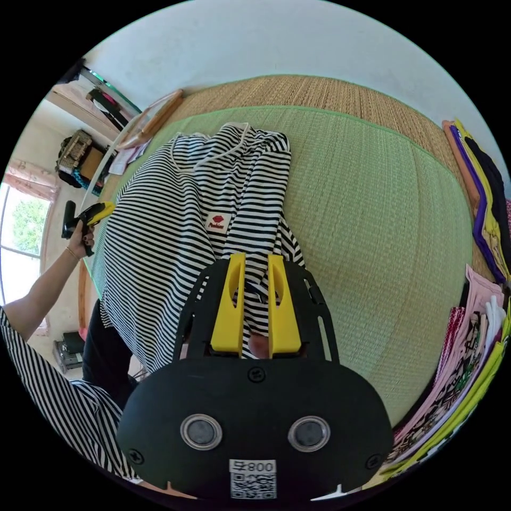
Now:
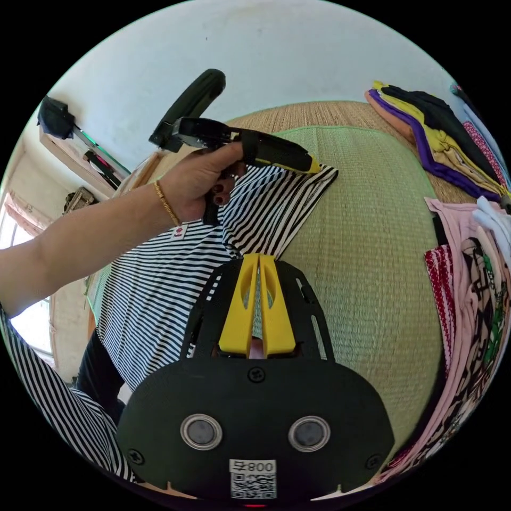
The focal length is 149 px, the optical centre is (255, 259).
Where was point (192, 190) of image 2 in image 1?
moved
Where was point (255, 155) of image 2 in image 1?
moved
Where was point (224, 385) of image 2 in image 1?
on the gripper
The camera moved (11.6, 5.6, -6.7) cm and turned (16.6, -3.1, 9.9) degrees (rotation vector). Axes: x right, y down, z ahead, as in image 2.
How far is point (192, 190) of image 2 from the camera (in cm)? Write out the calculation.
Same point in image 1: it moved, so can't triangulate
Depth ~ 14.1 cm
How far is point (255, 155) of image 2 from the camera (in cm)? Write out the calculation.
Same point in image 1: it moved, so can't triangulate
Depth ~ 14.1 cm
